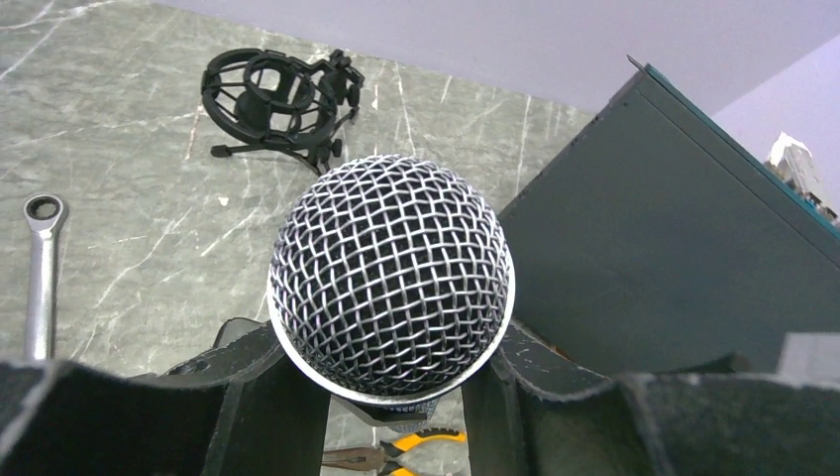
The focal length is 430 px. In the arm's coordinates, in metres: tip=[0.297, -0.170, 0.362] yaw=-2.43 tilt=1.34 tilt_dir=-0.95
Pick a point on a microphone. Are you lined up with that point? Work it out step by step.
Microphone: pixel (391, 277)
Spot straight below the gripper: (401, 290)
Offset right in the picture ≈ -0.023 m
Offset up in the picture ≈ -0.017 m (measured in the arm's xy plane; from this camera angle, the point appears above the landing spot)
Picture right, in the arm's axes = (cos(yaw), sin(yaw)) = (cos(-2.43), sin(-2.43)) = (-0.757, -0.653)
Picture up, in the arm's axes = (-sin(yaw), cos(yaw)) = (0.653, -0.757)
Move = offset right × picture right + offset up × picture up = -0.023 × (-0.757, -0.653) + (-0.017) × (0.653, -0.757) = (0.006, 0.028) m
Target = tip + move = (0.297, -0.170) + (0.006, 0.028) = (0.303, -0.142) m
Distance to move = √(0.006² + 0.028²) = 0.029 m
Lined up (within 0.02 m)? 0.029 ≥ 0.02, so no
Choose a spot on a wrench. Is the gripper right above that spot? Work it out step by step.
Wrench: pixel (41, 273)
Spot straight below the gripper: (401, 290)
Offset right in the picture ≈ -0.235 m
Offset up in the picture ≈ 0.088 m
Picture right, in the arm's axes = (cos(yaw), sin(yaw)) = (cos(-2.43), sin(-2.43)) = (-0.757, -0.653)
Picture up, in the arm's axes = (-sin(yaw), cos(yaw)) = (0.653, -0.757)
Move = offset right × picture right + offset up × picture up = -0.235 × (-0.757, -0.653) + 0.088 × (0.653, -0.757) = (0.235, 0.087) m
Target = tip + move = (0.297, -0.170) + (0.235, 0.087) = (0.532, -0.083) m
Distance to move = √(0.235² + 0.087²) = 0.251 m
Lined up (within 0.02 m)? 0.251 ≥ 0.02, so no
